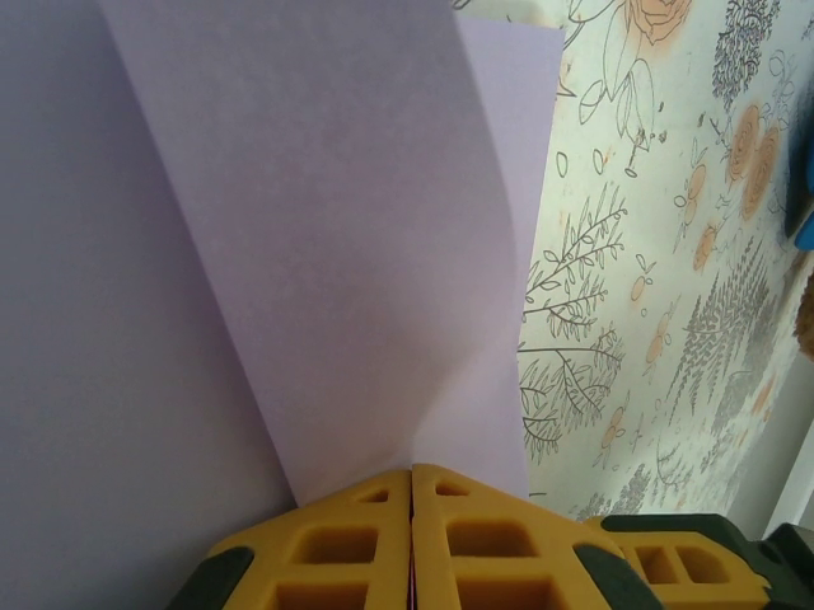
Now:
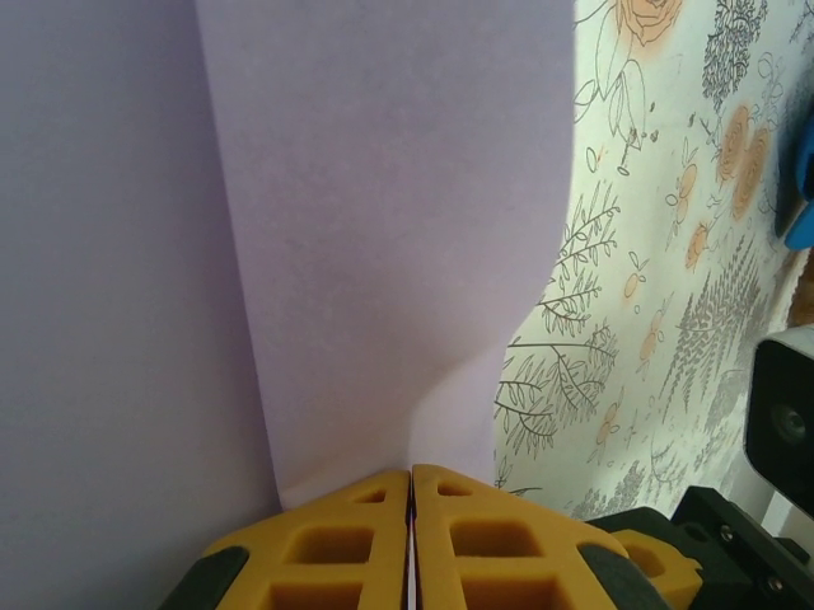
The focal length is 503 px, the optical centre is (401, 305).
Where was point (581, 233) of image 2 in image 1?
[588, 236]
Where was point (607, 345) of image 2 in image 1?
[613, 348]
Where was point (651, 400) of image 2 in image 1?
[658, 403]
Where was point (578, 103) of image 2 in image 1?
[584, 104]
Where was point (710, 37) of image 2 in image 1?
[721, 35]
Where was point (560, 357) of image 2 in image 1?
[565, 362]
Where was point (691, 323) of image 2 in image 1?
[698, 325]
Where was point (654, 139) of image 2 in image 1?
[662, 139]
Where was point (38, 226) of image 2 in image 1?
[24, 237]
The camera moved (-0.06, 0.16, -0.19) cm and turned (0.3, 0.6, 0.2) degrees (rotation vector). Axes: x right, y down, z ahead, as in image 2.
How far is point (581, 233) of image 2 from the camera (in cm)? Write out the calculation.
Same point in image 1: (588, 236)
Lens distortion: small
Without the rotation = (588, 236) rotated by (-0.3, -0.6, -0.2) degrees = (582, 238)
Parallax in y = 238 − 233 = 5 px, too small to triangulate
Depth ≈ 12.2 cm
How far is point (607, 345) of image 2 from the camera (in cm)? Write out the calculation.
Same point in image 1: (613, 348)
Lens distortion: small
Without the rotation = (613, 348) rotated by (-0.3, -0.6, -0.2) degrees = (607, 350)
Parallax in y = 350 − 345 = 5 px, too small to triangulate
Depth ≈ 15.7 cm
